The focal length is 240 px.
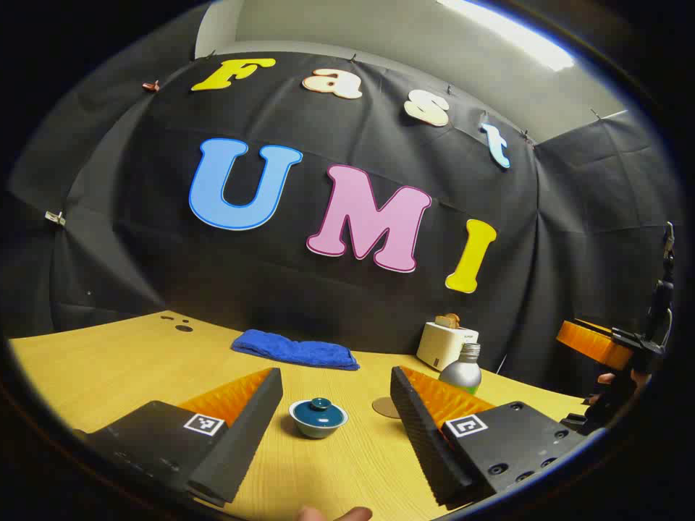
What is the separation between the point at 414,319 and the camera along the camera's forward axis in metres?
0.810

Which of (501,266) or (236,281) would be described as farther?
(501,266)

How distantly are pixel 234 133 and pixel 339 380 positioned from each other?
890mm

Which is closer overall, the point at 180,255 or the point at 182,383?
the point at 182,383

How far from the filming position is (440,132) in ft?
2.646

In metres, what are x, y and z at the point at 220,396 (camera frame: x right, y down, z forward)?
(-0.066, 0.080, 0.089)

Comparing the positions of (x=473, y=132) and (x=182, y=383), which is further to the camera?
(x=473, y=132)

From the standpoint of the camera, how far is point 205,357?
0.424 metres

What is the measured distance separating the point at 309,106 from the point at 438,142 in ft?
1.763

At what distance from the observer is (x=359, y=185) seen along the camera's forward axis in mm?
738

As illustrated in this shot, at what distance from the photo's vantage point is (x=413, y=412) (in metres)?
0.090

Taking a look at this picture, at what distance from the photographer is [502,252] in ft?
2.741

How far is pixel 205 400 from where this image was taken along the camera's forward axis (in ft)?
0.264

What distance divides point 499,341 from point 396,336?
529 mm

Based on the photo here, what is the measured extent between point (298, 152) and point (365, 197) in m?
0.279

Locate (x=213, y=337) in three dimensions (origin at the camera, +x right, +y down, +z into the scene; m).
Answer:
(-0.396, 0.258, 0.580)

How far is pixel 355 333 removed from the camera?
776 millimetres
